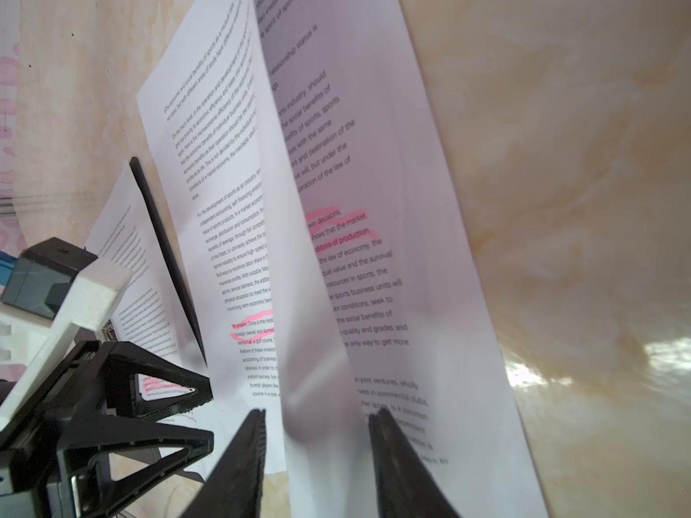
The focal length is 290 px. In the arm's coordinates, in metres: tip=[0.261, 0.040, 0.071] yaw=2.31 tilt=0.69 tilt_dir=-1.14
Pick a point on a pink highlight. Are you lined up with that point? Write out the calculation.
Pink highlight: pixel (242, 322)
Where the gripper would land if lowered vertically: (390, 342)
Offset right in the picture ≈ -0.112 m
Offset up in the picture ≈ -0.025 m (measured in the arm's xy plane; from this camera angle, the point appears above the landing spot)
Picture right, in the arm's axes = (cos(yaw), sin(yaw)) = (cos(2.31), sin(2.31)) = (-0.674, 0.739)
Picture up, in the arm's axes = (-sin(yaw), cos(yaw)) = (-0.739, -0.674)
Move = offset right * picture right + offset up * picture up = -0.112 * (-0.674, 0.739) + (-0.025) * (-0.739, -0.674) = (0.094, -0.066) m
New position = tip + move = (0.261, 0.040) + (0.094, -0.066) = (0.355, -0.026) m
Length of the move = sqrt(0.094^2 + (-0.066)^2) = 0.115 m
Lined up (within 0.02 m)? 0.115 >= 0.02, so no
